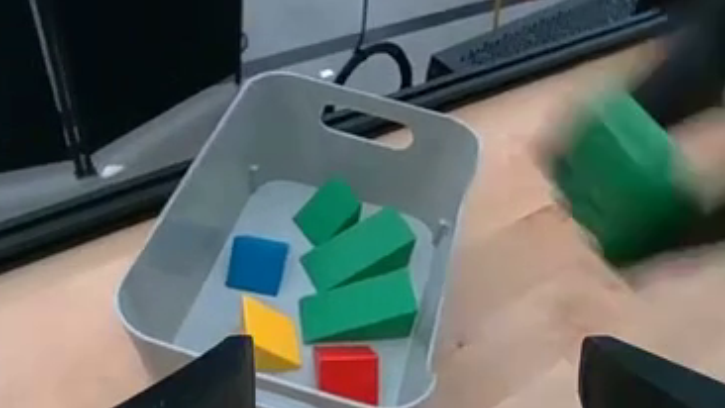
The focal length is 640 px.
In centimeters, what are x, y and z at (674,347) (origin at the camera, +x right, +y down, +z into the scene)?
(19.1, 8.8, 38.7)

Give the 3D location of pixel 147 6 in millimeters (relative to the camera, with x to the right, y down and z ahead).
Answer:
(-487, -443, 1489)

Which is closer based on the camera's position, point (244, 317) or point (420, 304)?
point (244, 317)

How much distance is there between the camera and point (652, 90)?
7.53 inches

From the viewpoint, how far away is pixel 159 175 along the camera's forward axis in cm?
39.5

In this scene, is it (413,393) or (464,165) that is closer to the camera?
(413,393)

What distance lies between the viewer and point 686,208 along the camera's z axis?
0.16 meters

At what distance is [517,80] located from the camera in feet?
1.82

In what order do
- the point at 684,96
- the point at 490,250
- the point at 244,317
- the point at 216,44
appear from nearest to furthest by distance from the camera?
the point at 684,96 → the point at 244,317 → the point at 490,250 → the point at 216,44

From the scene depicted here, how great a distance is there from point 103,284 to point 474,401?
216 mm

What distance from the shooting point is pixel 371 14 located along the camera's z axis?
2.34m

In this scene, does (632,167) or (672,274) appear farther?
(672,274)

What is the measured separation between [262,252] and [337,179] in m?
0.07

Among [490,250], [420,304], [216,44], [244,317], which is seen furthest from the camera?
[216,44]

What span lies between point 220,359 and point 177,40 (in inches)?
64.69

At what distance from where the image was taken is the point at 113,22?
1.44 m

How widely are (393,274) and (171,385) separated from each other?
0.904 ft

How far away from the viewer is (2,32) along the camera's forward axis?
1286 mm

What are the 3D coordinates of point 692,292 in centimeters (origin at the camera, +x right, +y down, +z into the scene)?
(21.8, 5.8, 42.1)

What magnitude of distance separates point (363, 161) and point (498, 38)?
31.96 inches

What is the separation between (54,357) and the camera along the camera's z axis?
32.2cm

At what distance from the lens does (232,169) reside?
0.38 metres

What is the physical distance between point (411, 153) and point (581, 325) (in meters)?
0.15
